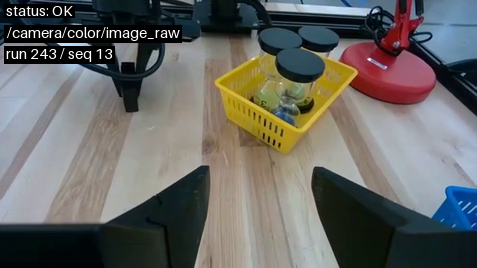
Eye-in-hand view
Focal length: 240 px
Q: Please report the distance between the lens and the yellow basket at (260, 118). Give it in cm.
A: 26.1 centimetres.
